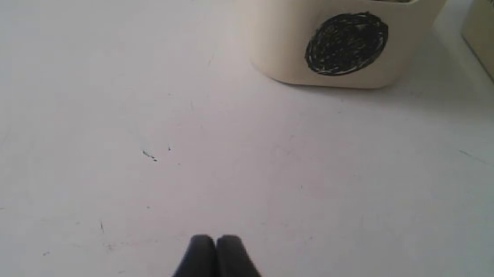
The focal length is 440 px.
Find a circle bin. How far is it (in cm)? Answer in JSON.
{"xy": [328, 21], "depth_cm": 35.4}
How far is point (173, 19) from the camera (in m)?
0.481
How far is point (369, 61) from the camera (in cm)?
38.7
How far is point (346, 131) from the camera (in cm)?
37.2
